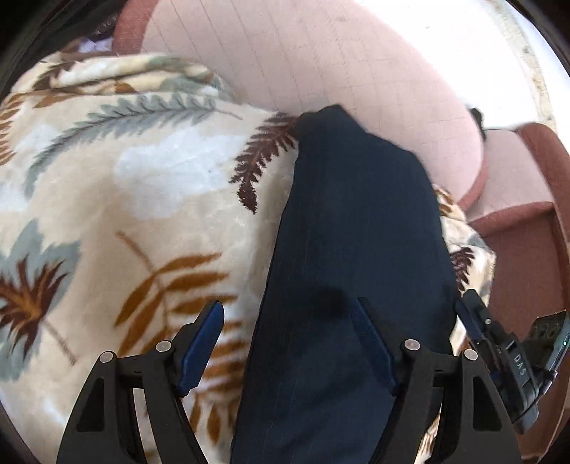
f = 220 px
**Question:** Report the depth value at the pink quilted cushion seen at 320,64. (Unit: m)
**Answer:** 0.18 meters

**Question:** What's the camera's distance to the folded navy garment seen at 356,231 in m?
**Answer:** 0.15 meters

**Question:** How far does the camera sit from the leaf-print blanket seen at 143,178 in m?
**Answer:** 0.14 meters

